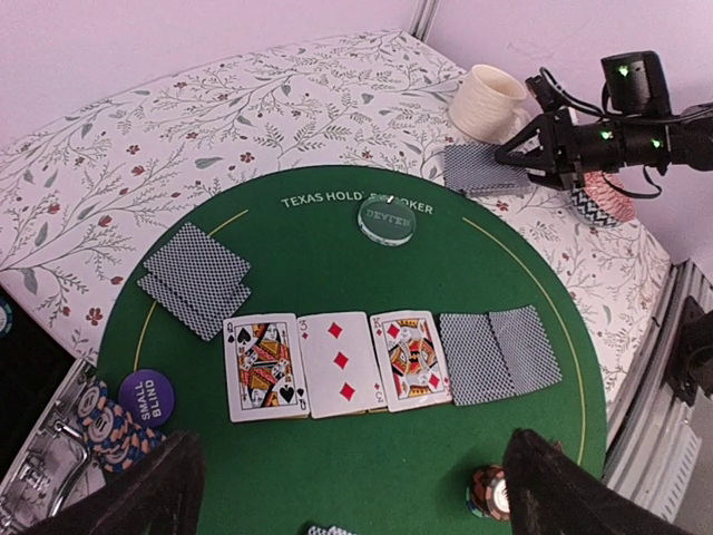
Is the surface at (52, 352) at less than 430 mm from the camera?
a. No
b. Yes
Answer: b. Yes
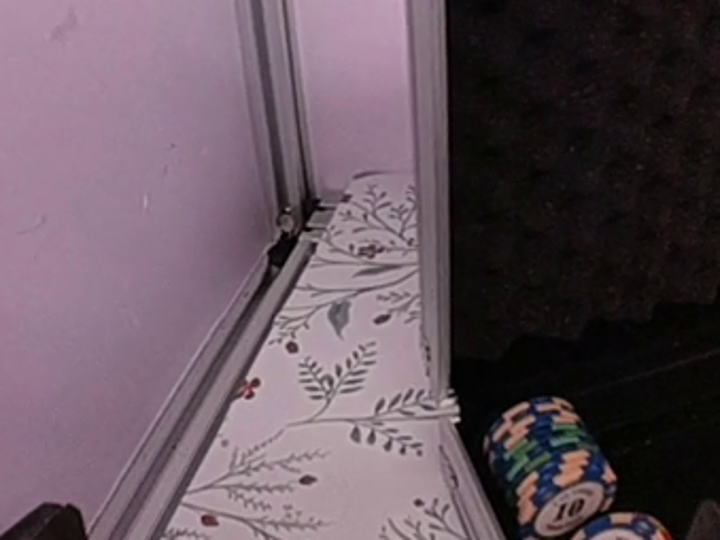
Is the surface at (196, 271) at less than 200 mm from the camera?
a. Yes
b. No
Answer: b. No
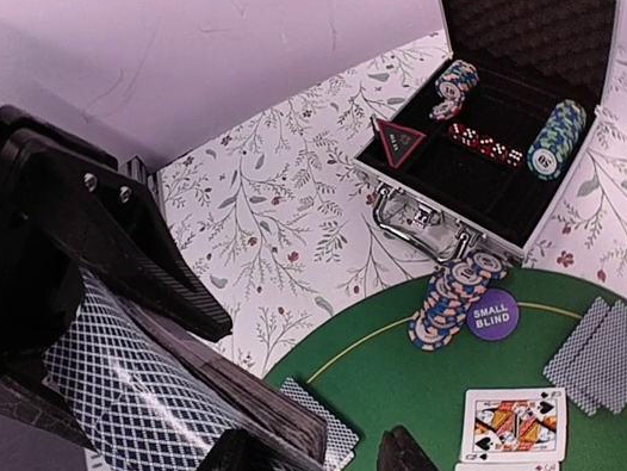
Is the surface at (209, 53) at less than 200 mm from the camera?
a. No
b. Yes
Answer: a. No
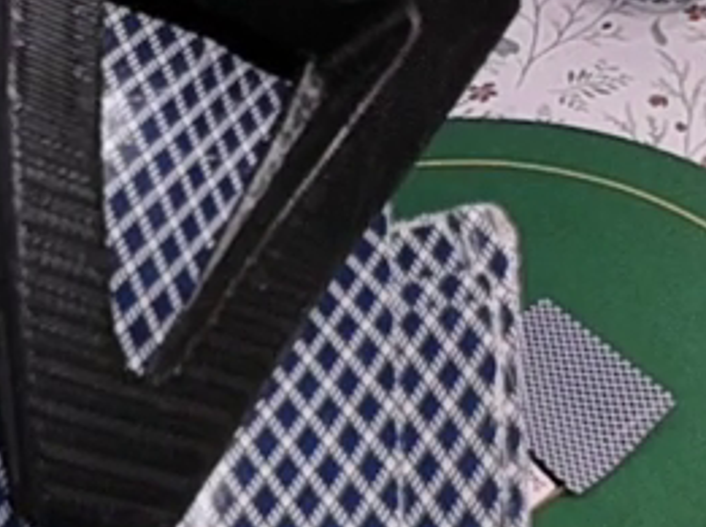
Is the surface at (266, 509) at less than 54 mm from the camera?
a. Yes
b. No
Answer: b. No
